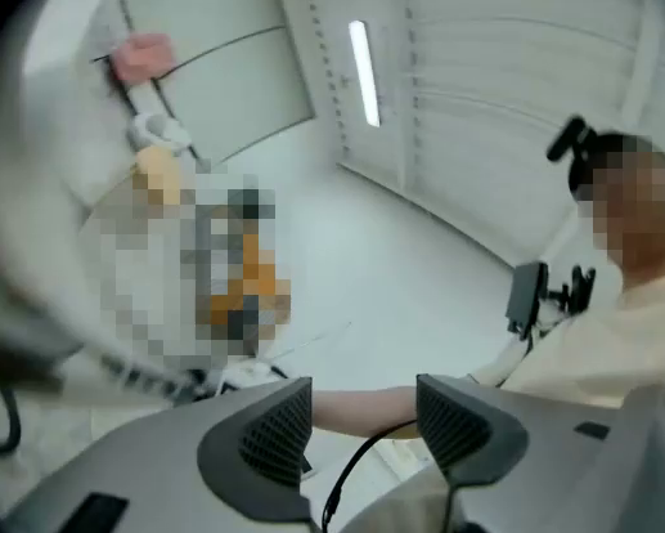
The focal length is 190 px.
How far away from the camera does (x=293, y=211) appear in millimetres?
3339

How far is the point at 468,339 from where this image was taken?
4.396ft

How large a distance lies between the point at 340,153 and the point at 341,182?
832 mm

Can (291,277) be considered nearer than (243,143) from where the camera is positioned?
Yes

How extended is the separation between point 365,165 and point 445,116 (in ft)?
6.604

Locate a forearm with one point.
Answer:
(382, 407)

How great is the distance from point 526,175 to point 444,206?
1.161 metres

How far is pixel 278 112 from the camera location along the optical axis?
117.60 inches

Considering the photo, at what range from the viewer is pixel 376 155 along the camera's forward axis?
9.824ft

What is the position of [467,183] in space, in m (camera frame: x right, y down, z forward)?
(1.436, -0.948, 1.758)

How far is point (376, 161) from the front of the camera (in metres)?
3.094

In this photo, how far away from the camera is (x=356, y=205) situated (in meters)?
2.941

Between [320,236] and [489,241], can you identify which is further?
[320,236]

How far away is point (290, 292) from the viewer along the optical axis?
2257 mm

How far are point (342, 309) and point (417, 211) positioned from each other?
1704mm

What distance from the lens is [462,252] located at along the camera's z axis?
1892mm

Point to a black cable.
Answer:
(347,466)

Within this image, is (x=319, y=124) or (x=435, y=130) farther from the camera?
(x=319, y=124)

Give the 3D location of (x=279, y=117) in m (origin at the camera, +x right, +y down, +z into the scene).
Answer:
(-0.991, -2.633, 3.052)
